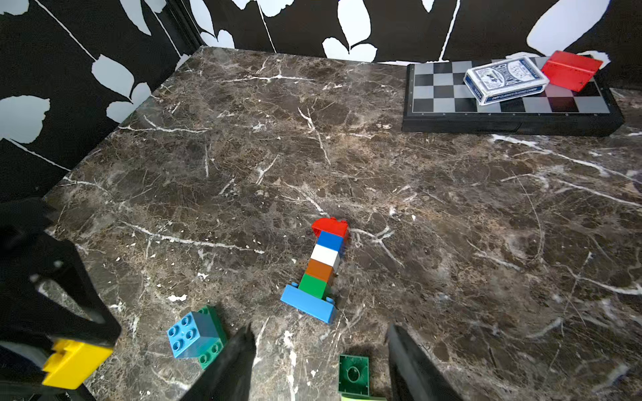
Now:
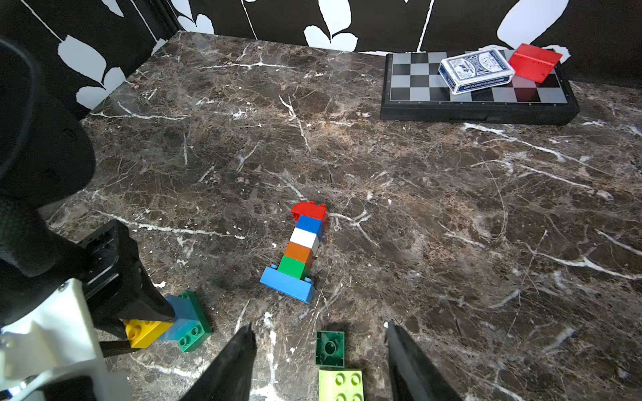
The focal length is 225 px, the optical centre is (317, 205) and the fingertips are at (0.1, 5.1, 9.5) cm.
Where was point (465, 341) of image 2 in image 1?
[501, 373]
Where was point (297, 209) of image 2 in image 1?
[317, 225]
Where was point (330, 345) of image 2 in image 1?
[353, 371]
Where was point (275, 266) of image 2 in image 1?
[295, 284]
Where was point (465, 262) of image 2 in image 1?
[498, 285]
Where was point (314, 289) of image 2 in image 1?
[335, 309]
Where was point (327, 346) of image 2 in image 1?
[350, 371]
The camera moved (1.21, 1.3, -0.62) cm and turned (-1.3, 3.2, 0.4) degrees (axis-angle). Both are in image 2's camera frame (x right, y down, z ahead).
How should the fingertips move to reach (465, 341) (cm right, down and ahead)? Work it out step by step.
In image 1: (501, 373)
Lens distortion: small
Without the rotation = (501, 373) rotated by (1.3, -3.2, -0.4) degrees = (479, 357)
Shift in y = 357 - 341 = 16 px
Pixels from centre = 357 - 205 = 152 px
Depth = (focal length · move down - pixels from centre · move ahead) / shift = (225 · 1.3 - 152 · (-0.62)) / 16 = (292.5 - (-94.24)) / 16 = 386.74 / 16 = 24.2 cm
Right of the camera ≈ 16.0 cm
Down from the camera ≈ 13.6 cm
Offset = (right, down, depth) - fingertips = (16.0, 13.6, 24.2) - (0.1, 5.1, 9.5) = (15.9, 8.5, 14.7) cm
Between the fingers? no
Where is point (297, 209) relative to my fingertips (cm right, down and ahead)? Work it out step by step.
In image 1: (317, 225)
Lens distortion: small, but non-square pixels can throw off triangulation
Estimated depth ≈ 31.9 cm
Right of the camera ≈ -3.0 cm
Down from the camera ≈ 0.5 cm
Offset = (right, down, depth) - fingertips = (-3.0, 0.5, 31.9) - (0.1, 5.1, 9.5) = (-3.1, -4.6, 22.4) cm
Between the fingers? no
